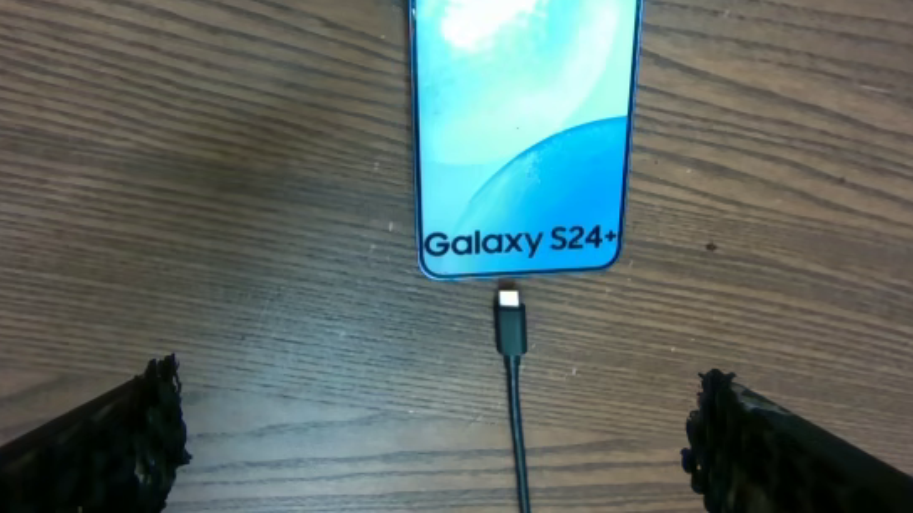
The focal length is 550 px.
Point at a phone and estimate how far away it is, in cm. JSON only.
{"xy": [527, 77], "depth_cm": 18.1}
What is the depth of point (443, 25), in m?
0.174
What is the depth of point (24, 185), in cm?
18.1
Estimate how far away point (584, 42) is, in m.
0.179
